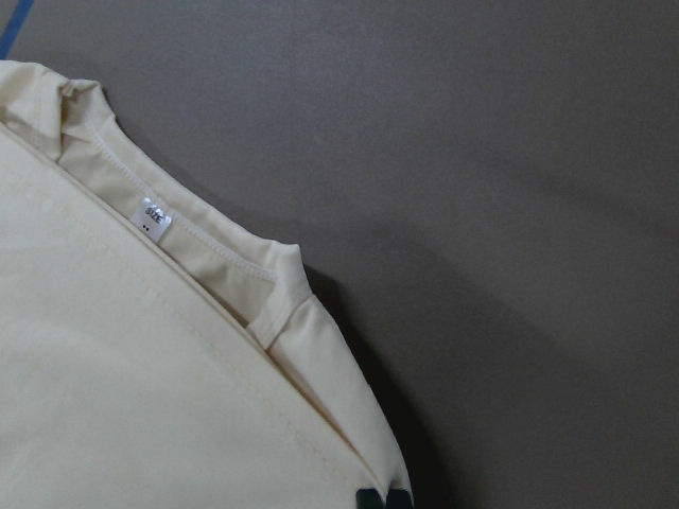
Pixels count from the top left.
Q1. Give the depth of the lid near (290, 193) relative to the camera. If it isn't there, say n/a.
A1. n/a

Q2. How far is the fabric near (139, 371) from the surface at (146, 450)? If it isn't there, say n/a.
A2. 1.3 inches

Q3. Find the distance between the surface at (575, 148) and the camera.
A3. 7.0 inches

